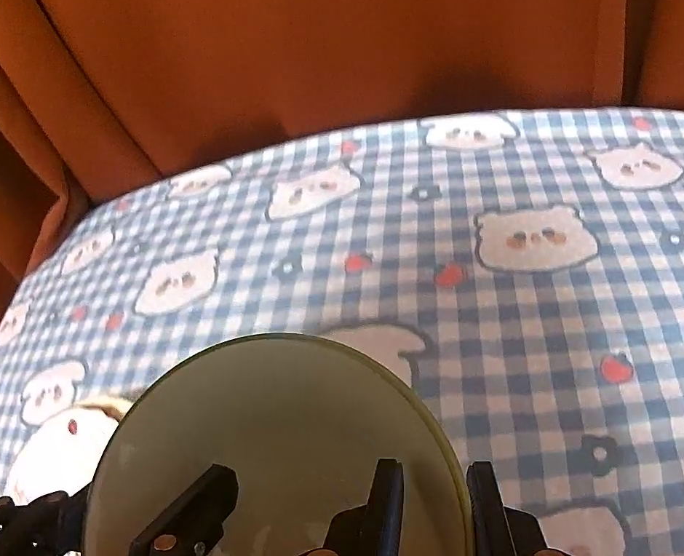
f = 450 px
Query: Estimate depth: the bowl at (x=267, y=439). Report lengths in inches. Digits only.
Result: 5.2
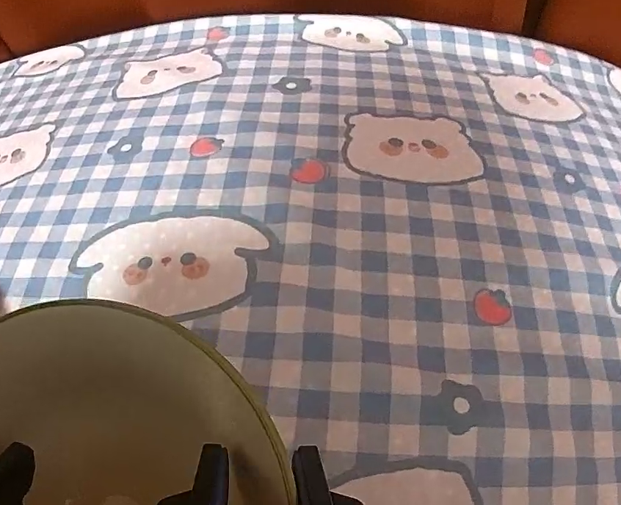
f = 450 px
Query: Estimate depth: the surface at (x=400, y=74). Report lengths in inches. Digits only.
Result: 14.8
